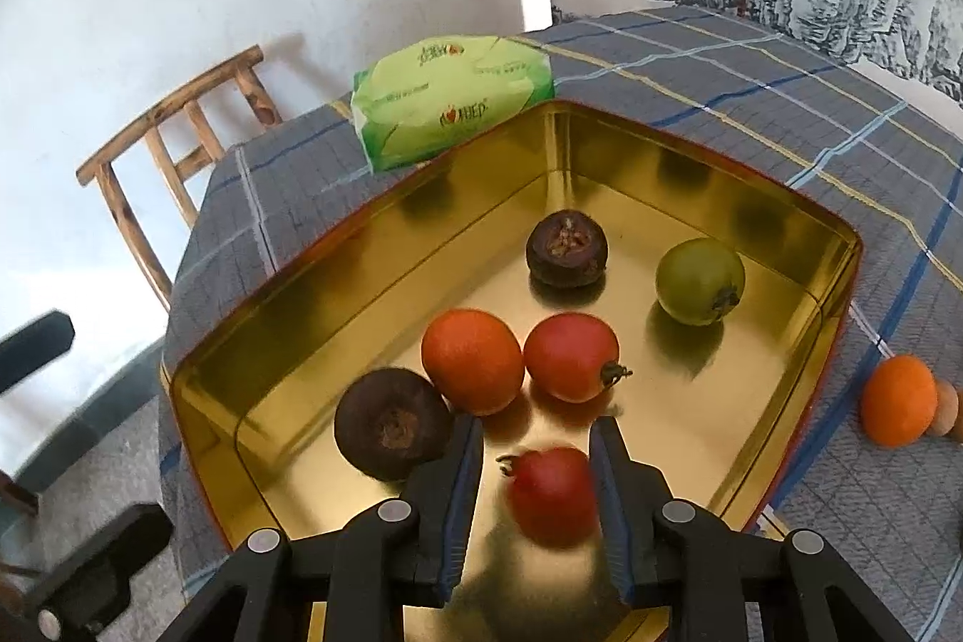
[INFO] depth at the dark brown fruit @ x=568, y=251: 18.8 cm
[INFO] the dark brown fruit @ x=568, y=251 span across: 3.6 cm
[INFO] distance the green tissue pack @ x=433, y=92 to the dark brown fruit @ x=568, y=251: 14.8 cm
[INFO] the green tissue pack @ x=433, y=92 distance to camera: 24.7 cm
